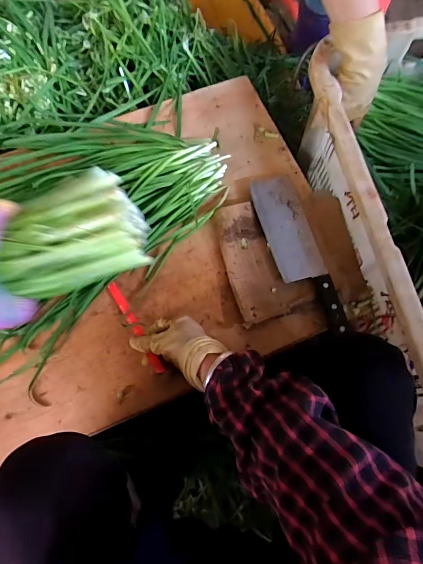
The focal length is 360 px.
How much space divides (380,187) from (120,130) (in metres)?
0.457

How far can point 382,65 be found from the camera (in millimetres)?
507

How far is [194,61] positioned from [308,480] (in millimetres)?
692

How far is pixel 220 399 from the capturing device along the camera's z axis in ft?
1.204

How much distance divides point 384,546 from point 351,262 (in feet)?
1.246

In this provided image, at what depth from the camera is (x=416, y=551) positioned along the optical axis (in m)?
0.223

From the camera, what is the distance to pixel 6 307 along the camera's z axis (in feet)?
0.816

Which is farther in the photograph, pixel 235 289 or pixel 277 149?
pixel 277 149

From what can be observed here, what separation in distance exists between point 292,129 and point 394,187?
0.288m

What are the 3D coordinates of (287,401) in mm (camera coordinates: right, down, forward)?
(75, 117, 354)

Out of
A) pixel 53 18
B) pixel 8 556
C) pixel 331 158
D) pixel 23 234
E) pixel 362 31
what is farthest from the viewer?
pixel 53 18

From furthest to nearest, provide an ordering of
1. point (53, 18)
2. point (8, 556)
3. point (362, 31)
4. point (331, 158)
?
point (53, 18), point (331, 158), point (362, 31), point (8, 556)

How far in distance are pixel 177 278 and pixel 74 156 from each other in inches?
9.83

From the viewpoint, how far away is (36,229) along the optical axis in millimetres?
244

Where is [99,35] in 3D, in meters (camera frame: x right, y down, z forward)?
(-0.201, -0.441, 0.642)

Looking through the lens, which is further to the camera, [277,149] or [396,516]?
[277,149]

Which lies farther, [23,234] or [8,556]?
[8,556]

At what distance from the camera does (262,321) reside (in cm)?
51.6

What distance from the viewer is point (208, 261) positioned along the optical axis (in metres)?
0.542

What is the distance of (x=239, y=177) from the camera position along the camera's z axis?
1.879 feet

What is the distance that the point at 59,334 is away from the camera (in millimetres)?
496

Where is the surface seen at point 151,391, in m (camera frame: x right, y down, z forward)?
(-0.080, 0.147, 0.483)

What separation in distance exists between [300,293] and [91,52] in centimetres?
58.1
